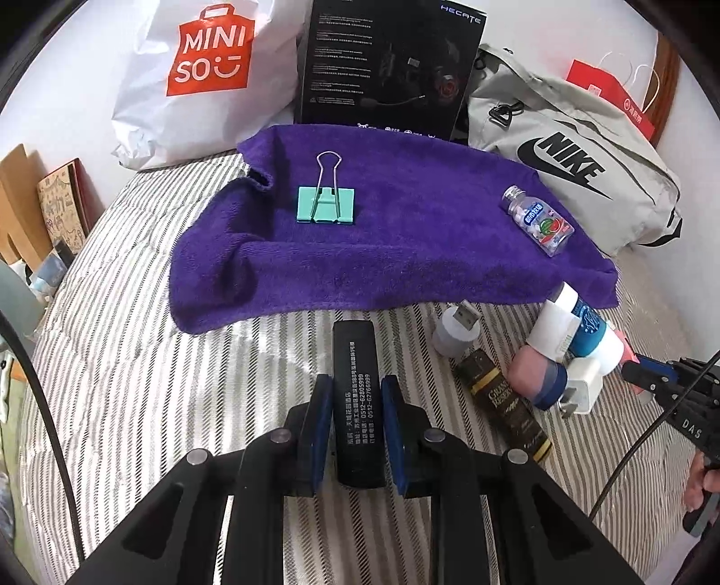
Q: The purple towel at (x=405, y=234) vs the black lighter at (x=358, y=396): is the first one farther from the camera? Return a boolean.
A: true
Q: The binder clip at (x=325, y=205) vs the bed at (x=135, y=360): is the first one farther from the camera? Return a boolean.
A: true
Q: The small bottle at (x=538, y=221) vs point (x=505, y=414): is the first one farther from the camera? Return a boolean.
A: true
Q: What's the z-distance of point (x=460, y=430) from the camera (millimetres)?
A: around 127 millimetres
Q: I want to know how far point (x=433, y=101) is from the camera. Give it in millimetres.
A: around 272 millimetres
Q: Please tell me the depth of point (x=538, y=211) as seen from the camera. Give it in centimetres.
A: around 21.5 centimetres
